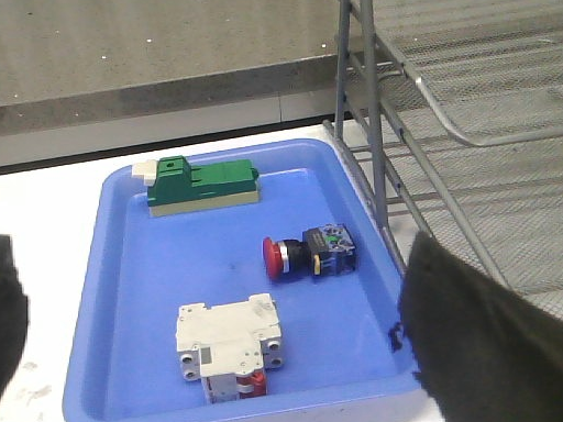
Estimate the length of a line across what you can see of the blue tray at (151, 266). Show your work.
Actual span ≈ 25.8 cm
Opposite edges: (80, 308), (391, 261)
Apparent span = √((391 − 80)² + (308 − 261)²) = 315 px
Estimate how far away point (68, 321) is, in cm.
47.5
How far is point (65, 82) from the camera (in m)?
0.691
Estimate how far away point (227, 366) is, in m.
0.369
